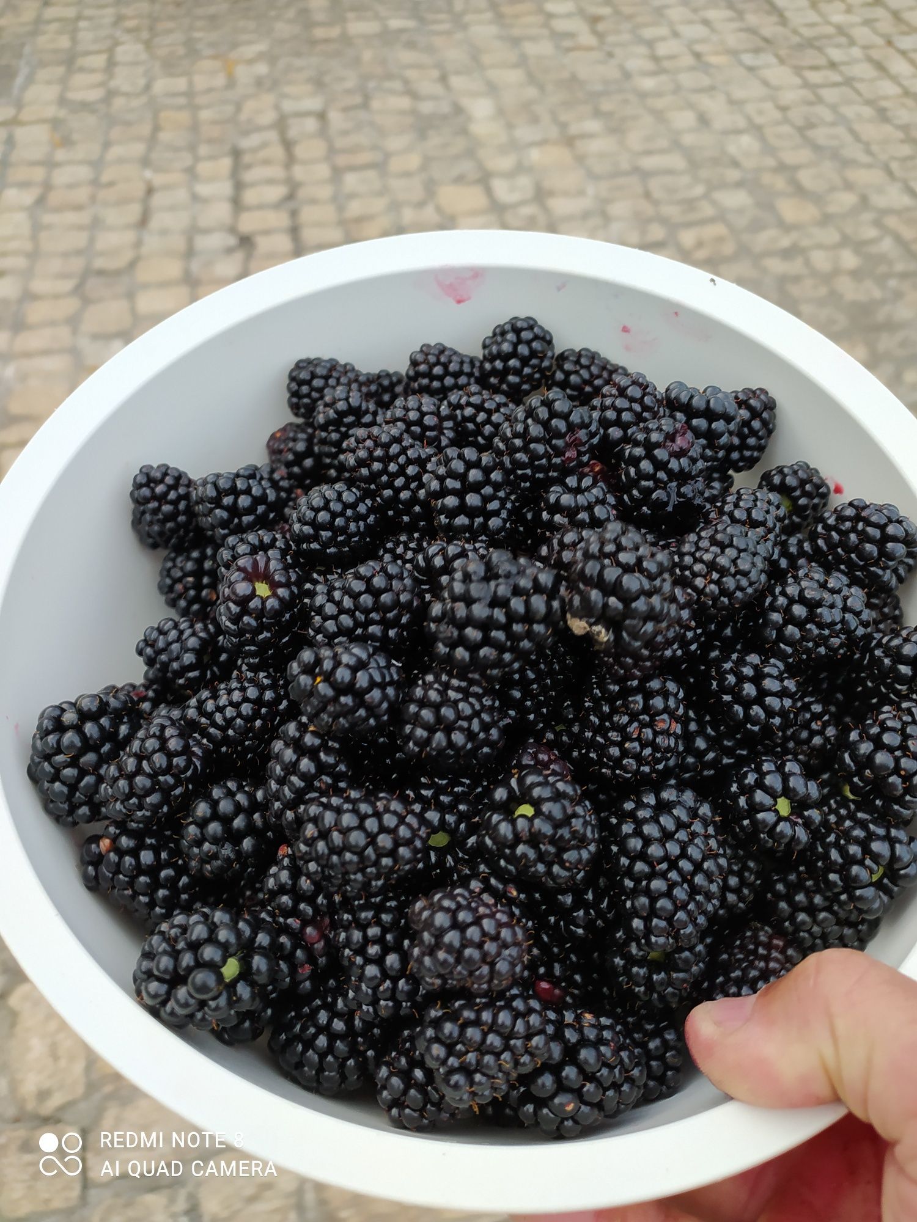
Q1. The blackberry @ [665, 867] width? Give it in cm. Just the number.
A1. 1.9

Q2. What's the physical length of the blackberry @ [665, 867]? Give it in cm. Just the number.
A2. 2.7

